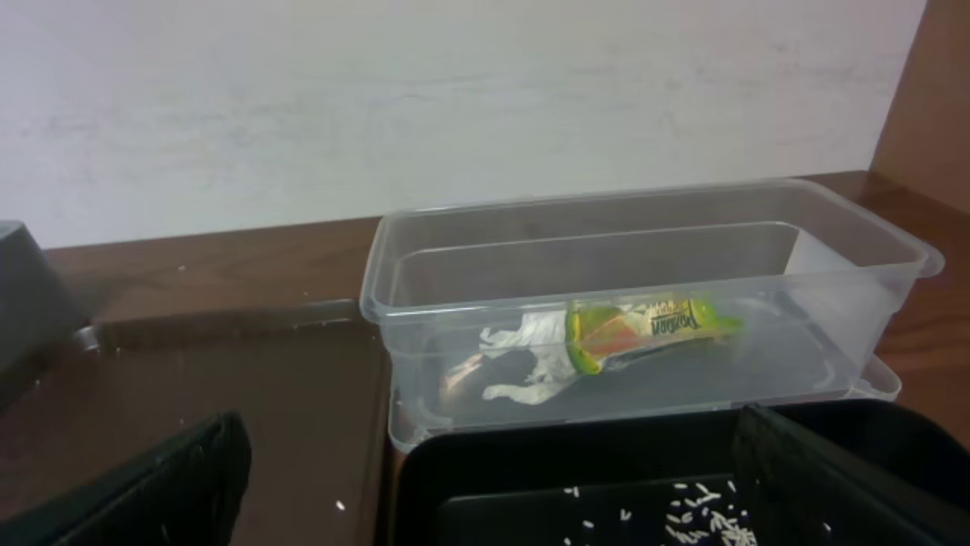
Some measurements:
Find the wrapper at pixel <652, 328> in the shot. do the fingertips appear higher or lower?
Lower
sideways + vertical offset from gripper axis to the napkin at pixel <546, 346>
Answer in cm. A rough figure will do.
4 cm right / 8 cm down
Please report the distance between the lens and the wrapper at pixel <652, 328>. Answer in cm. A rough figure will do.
Around 27 cm
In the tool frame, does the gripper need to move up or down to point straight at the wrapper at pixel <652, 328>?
Down
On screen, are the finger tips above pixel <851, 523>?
Yes
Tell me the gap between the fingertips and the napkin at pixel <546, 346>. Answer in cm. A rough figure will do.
Around 18 cm
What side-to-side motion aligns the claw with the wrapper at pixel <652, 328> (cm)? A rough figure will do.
9 cm right
